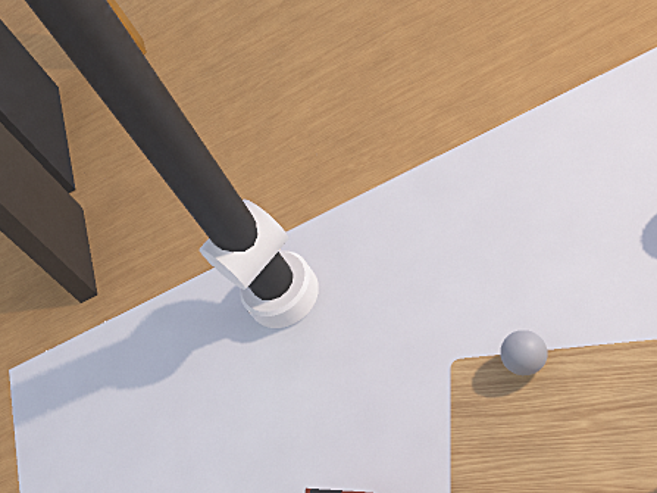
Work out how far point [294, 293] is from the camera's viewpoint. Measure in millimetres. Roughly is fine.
1053
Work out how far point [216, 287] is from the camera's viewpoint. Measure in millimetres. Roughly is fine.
1144
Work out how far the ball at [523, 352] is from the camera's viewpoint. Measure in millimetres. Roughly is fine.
914
